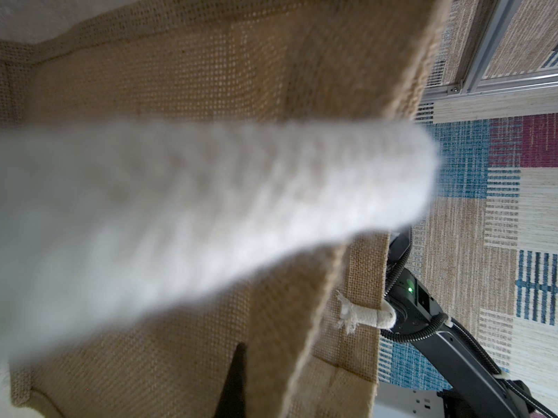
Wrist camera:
Prompt: What's the camera depth reading for point 487,87?
Response: Looks like 69.5 cm.

Prompt: what's the real distance point 408,366 to point 457,387
Response: Looks like 50.0 cm.

Prompt: Determine whether point 457,387 is positioned farther from the camera than point 460,311. True or false?
Response: False.

Prompt: How distant is point 154,91 from point 498,110?
Response: 92.1 cm or so.

Prompt: From this vantage point, how far off is point 154,91?
Response: Somewhere near 10.1 cm.

Prompt: checking depth order, point 408,366 or point 410,309 nearer the camera?
Response: That would be point 410,309.

Prompt: What's the depth of point 498,110 in this frame?
Response: About 70.5 cm from the camera.

